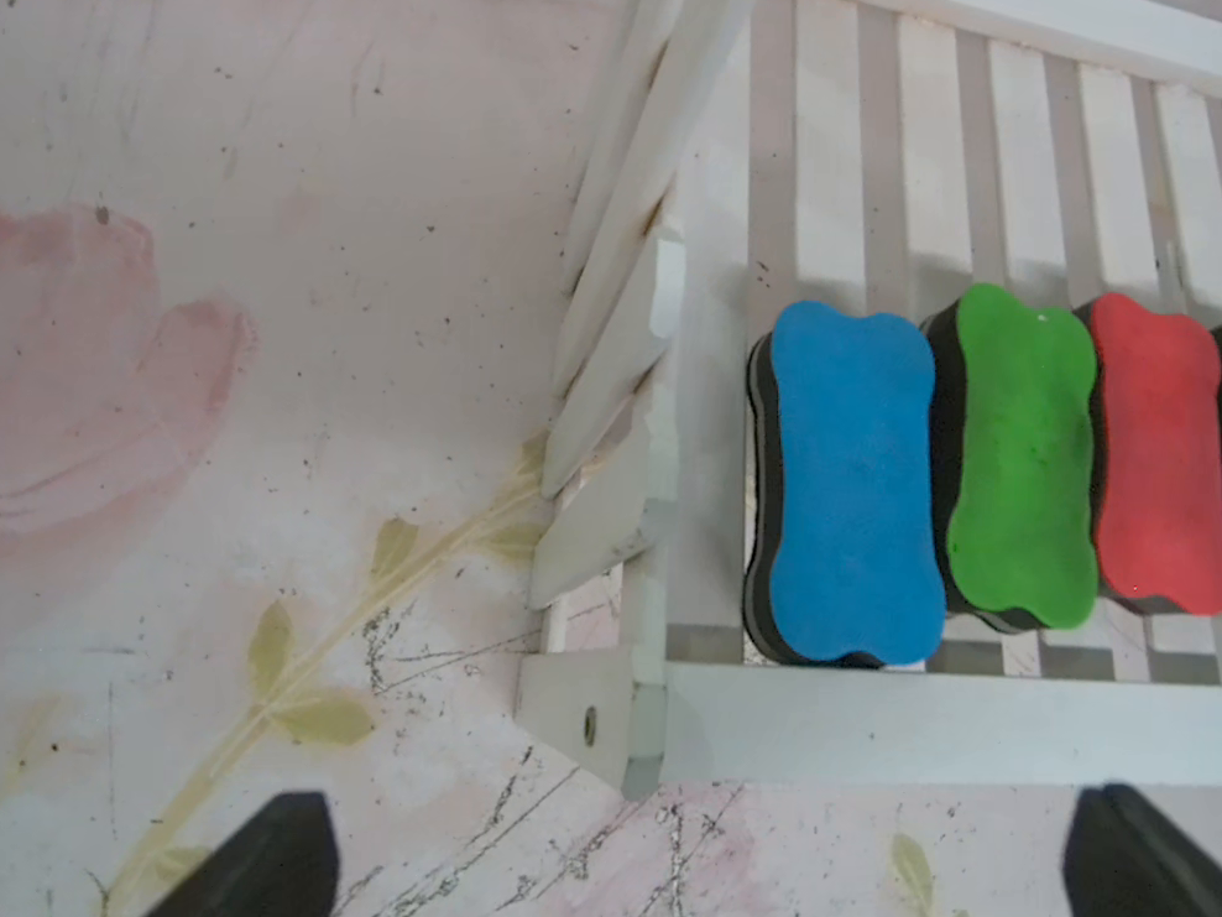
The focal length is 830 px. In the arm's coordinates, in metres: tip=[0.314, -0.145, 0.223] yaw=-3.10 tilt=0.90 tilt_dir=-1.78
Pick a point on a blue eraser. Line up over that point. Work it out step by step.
Blue eraser: at (849, 485)
Where the gripper would land: (523, 769)
Error right in the picture ~ 0.046 m
Error up in the picture ~ 0.054 m
Picture right, in the arm's axes = (cos(yaw), sin(yaw)) = (cos(-3.10), sin(-3.10)) = (-0.999, -0.042)
Picture up, in the arm's axes = (-sin(yaw), cos(yaw)) = (0.042, -0.999)
Move = error right * picture right + error up * picture up = 0.046 * (-0.999, -0.042) + 0.054 * (0.042, -0.999) = (-0.044, -0.056) m
Target = tip + move = (0.314, -0.145) + (-0.044, -0.056) = (0.270, -0.201) m
Distance to move = sqrt((-0.044)**2 + (-0.056)**2) = 0.071 m
Lined up to begin with (within 0.02 m)? 0.071 >= 0.02, so no
